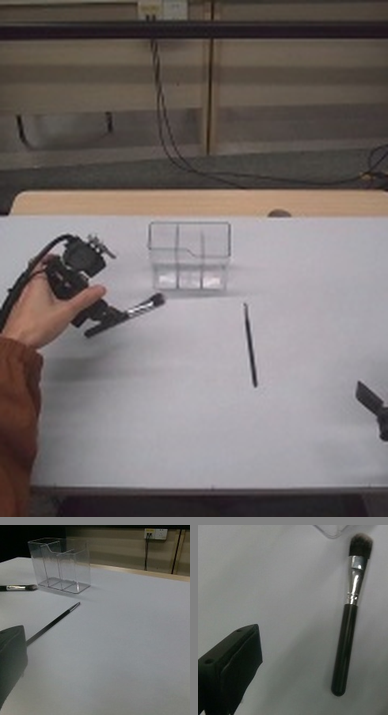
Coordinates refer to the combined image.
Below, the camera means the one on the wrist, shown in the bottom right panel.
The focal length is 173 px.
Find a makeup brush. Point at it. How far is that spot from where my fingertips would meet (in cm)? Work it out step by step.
Where the fingertips would meet: pixel (333, 631), depth ≈ 11.4 cm
Makeup brush: pixel (348, 631), depth ≈ 14.1 cm
Ahead = object depth - fingertip depth = 14.1 - 11.4 = 2.7 cm
Right of the fingertips ≈ 1.5 cm
Down from the fingertips ≈ 0.2 cm
Total distance = √(ahead² + right² + down²) = √(2.7² + 1.5² + 0.2²) = 3.1 cm
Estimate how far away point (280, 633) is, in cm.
15.2
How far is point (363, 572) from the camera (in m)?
0.152
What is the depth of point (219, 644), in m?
0.071
